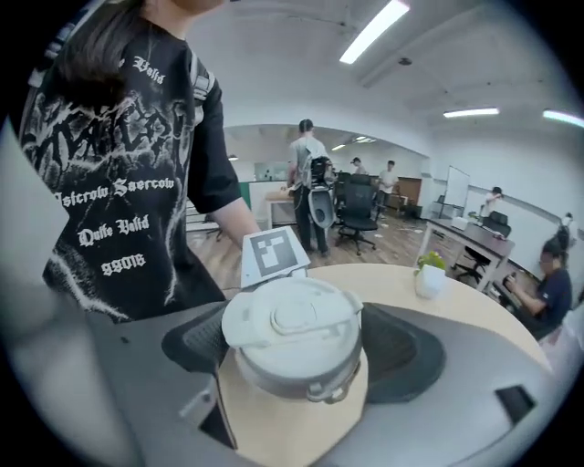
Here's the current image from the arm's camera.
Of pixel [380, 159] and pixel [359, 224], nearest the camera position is pixel [359, 224].
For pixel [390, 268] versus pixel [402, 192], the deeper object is pixel [402, 192].
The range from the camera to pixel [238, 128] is 2.5 meters.
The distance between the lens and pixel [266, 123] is 2.5 meters.
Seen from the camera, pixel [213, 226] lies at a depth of 3.0 meters.
